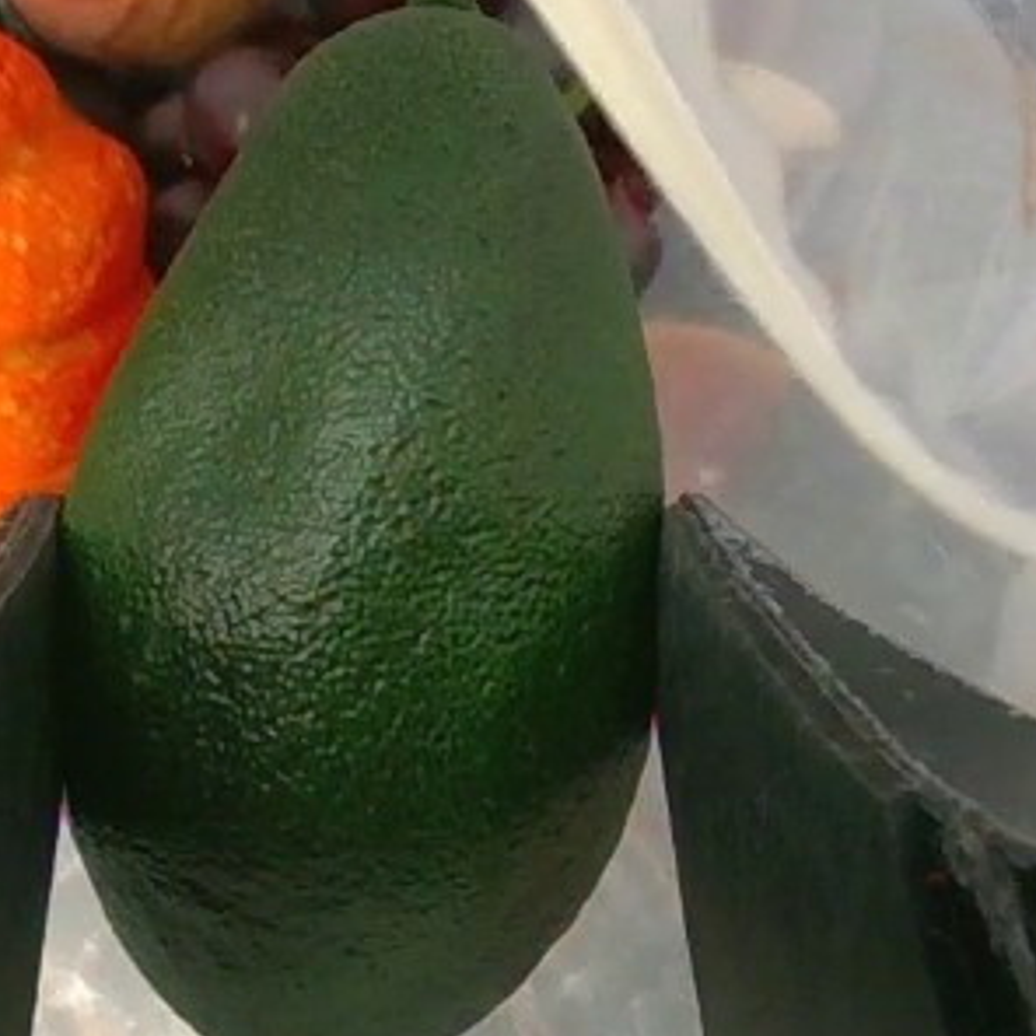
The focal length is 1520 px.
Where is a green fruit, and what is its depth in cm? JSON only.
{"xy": [365, 481], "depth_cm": 12.3}
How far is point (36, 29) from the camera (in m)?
0.251
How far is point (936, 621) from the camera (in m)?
0.280
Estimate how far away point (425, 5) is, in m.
0.151
